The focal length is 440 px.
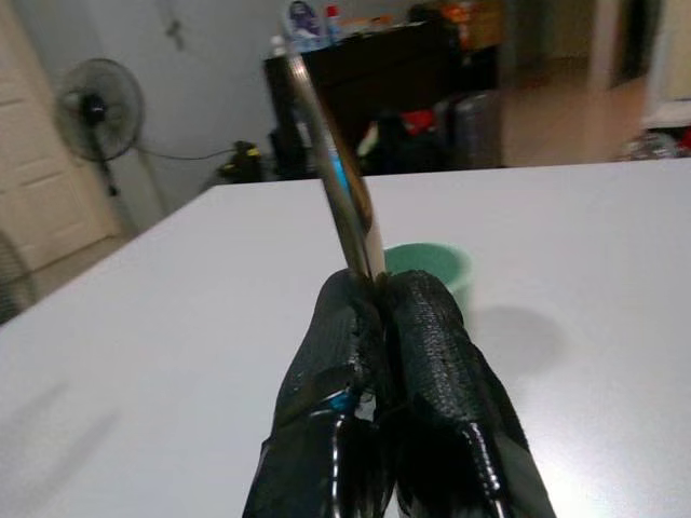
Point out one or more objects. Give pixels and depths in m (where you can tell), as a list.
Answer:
- mug [432,268]
- spoon [335,185]: 0.074 m

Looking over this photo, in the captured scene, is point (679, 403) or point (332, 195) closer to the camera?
point (332, 195)

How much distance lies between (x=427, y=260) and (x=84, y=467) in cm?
28.6

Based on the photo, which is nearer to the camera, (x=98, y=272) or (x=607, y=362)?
(x=607, y=362)

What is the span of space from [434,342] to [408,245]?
0.264 meters

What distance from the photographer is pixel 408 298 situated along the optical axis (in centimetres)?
7.9

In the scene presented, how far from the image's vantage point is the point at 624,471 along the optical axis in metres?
0.226

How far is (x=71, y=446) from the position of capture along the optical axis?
332 millimetres

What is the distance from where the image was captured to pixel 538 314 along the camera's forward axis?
346 mm

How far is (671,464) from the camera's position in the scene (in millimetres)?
225

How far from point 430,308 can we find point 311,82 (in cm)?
4.4

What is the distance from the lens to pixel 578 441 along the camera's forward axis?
0.245 metres

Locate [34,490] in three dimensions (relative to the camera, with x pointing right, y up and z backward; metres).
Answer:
(-0.215, -0.163, -0.304)

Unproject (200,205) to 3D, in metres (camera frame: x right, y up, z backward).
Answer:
(-0.268, 0.093, -0.817)

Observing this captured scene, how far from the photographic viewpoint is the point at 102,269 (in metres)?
0.646

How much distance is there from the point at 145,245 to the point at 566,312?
60.9 cm

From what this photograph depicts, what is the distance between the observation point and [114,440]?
12.82 inches

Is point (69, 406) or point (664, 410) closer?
point (664, 410)
